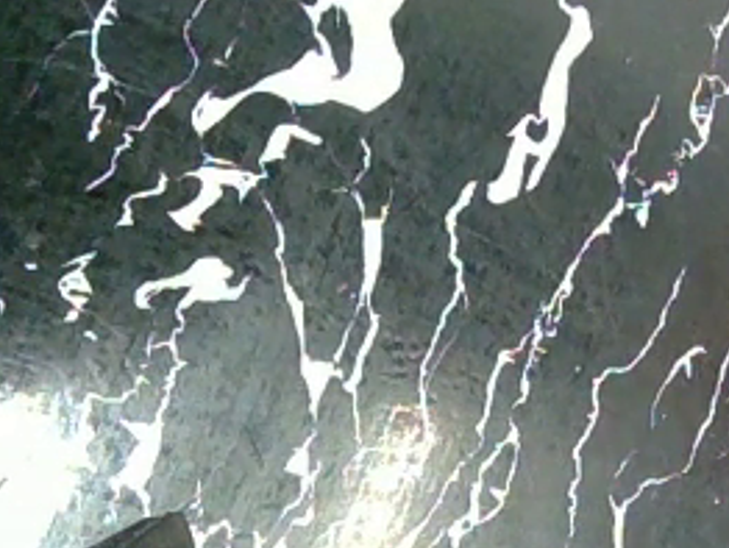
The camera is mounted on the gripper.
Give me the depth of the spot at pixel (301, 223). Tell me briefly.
0.243 metres or so.

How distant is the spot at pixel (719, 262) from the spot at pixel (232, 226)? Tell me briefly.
Roughly 0.145 metres.

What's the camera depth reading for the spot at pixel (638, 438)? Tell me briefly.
About 0.299 metres.

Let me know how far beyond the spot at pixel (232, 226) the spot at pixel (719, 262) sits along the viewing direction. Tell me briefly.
Around 0.068 metres deeper.

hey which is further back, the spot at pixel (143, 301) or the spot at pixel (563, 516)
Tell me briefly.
It would be the spot at pixel (563, 516).

